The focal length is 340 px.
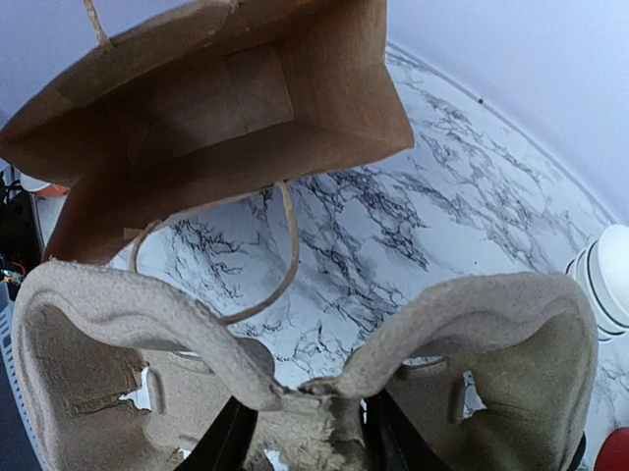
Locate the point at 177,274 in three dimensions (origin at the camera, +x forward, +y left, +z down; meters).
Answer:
(0.365, 0.146, 0.047)

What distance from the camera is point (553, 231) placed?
0.385 m

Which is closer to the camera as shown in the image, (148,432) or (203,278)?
(148,432)

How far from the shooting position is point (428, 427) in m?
0.103

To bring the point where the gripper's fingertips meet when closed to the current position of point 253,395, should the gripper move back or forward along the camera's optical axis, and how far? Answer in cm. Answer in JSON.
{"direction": "back", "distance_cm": 3.2}

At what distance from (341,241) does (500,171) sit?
270 millimetres

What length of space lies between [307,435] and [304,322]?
277 millimetres

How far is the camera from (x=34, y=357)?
3.09 inches

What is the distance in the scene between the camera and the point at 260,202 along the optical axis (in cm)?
41.1

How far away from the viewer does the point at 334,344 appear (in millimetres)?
325

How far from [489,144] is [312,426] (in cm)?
52.0

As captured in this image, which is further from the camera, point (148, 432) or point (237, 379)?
point (148, 432)

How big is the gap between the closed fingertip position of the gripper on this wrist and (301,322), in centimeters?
24.7

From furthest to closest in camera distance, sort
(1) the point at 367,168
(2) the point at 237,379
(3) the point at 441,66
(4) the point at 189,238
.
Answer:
(3) the point at 441,66 → (1) the point at 367,168 → (4) the point at 189,238 → (2) the point at 237,379

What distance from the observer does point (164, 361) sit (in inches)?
4.36

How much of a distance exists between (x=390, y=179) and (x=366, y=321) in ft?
0.624

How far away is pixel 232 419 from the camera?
0.074m

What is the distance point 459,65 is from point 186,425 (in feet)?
2.165

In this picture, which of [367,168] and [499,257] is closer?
[499,257]

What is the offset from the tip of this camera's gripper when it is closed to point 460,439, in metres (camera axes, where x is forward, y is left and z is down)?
(0.016, -0.061, 0.031)

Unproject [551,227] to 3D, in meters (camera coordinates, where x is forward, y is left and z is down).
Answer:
(0.388, -0.342, -0.008)

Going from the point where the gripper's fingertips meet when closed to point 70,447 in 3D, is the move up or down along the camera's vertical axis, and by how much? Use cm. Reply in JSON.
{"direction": "down", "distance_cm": 2.2}

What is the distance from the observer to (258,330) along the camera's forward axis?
334 mm

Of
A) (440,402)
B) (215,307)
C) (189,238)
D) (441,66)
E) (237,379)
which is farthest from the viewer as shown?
(441,66)

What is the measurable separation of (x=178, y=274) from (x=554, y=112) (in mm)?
602

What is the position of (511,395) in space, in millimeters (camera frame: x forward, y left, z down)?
(101, -77, 61)

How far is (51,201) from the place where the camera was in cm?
42.3
